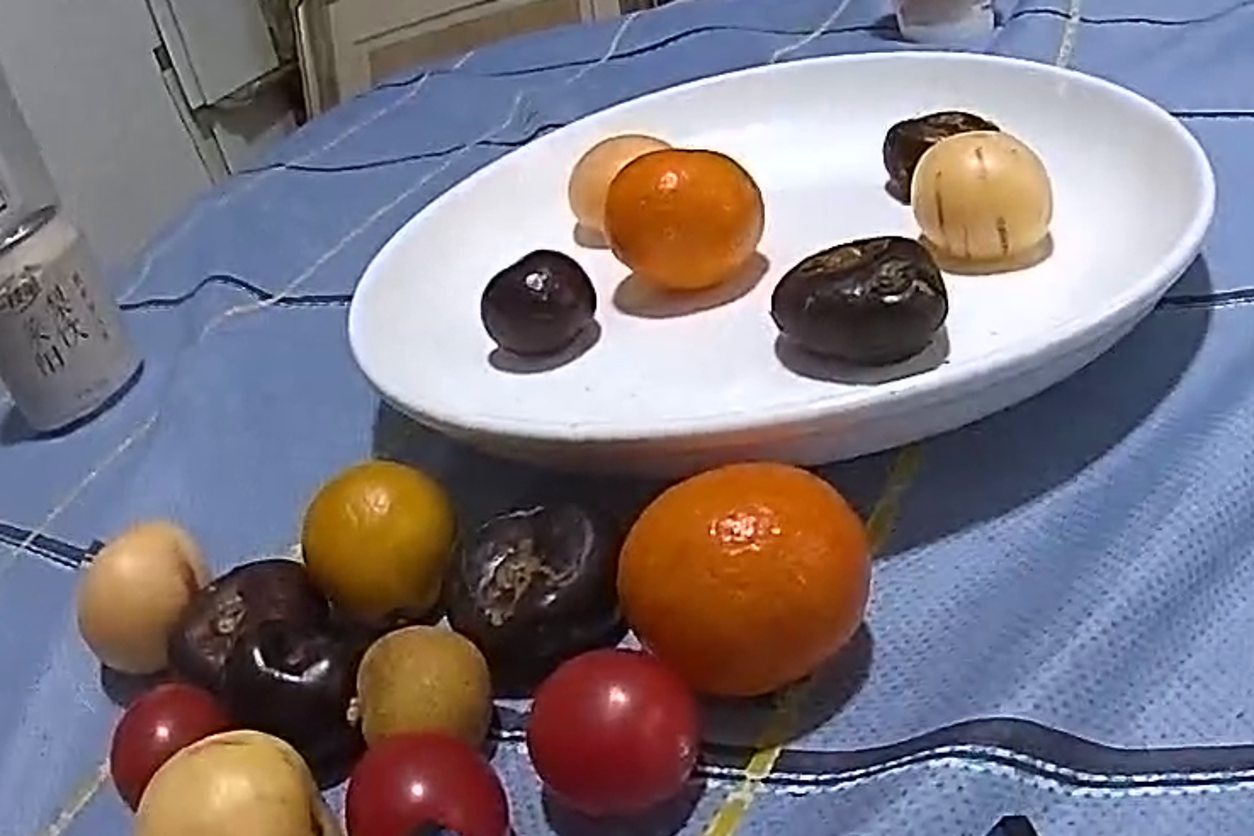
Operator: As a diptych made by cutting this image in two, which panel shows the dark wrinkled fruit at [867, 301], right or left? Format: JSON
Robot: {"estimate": "right"}
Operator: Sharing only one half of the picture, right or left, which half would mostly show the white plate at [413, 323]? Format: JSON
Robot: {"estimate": "left"}
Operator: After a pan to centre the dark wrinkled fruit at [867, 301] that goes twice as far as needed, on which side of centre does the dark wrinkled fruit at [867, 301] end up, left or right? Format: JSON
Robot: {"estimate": "left"}
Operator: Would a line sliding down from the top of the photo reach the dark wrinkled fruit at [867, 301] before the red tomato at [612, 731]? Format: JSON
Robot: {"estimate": "yes"}
